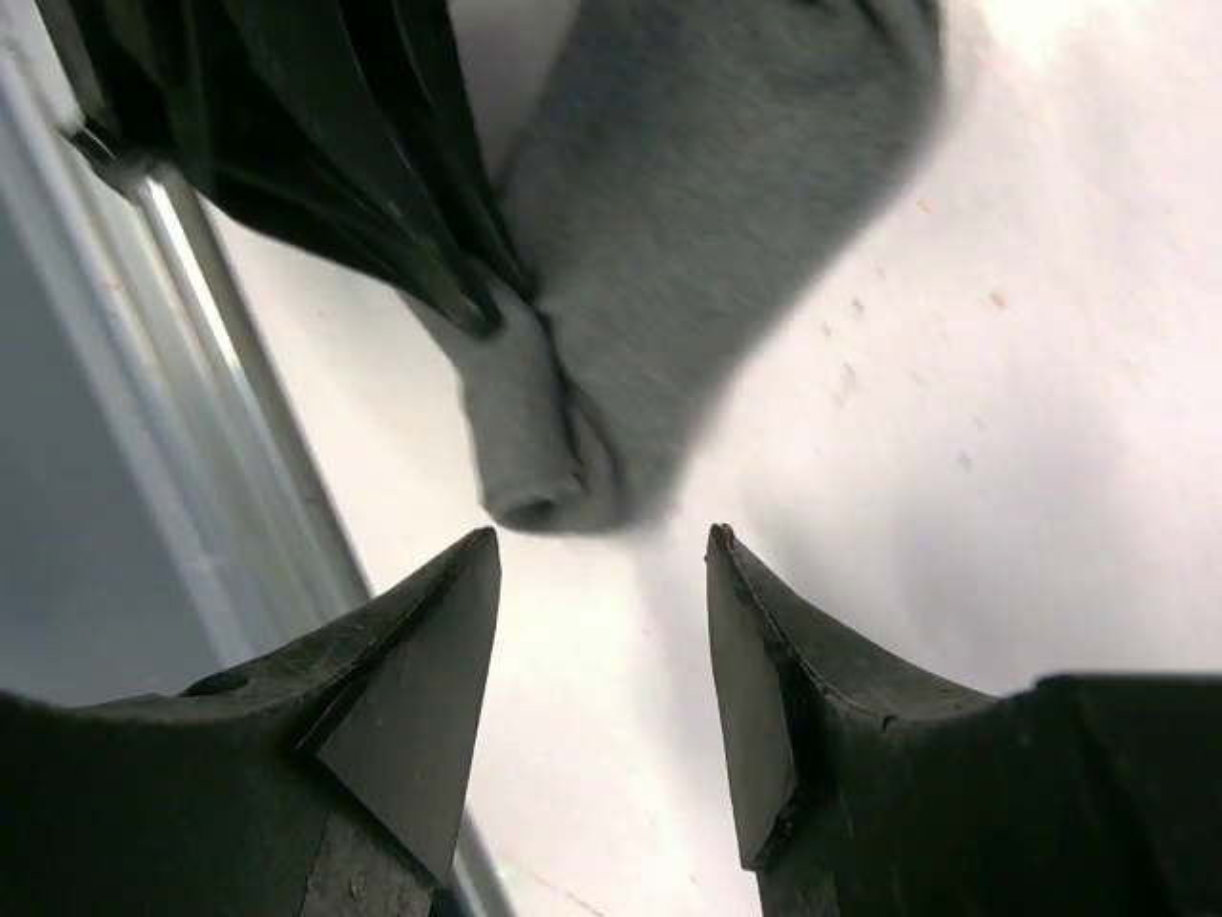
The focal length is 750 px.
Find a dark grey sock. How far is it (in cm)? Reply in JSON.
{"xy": [715, 142], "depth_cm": 19.1}
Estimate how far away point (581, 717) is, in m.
0.26
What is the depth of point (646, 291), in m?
0.21
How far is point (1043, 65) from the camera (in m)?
0.16
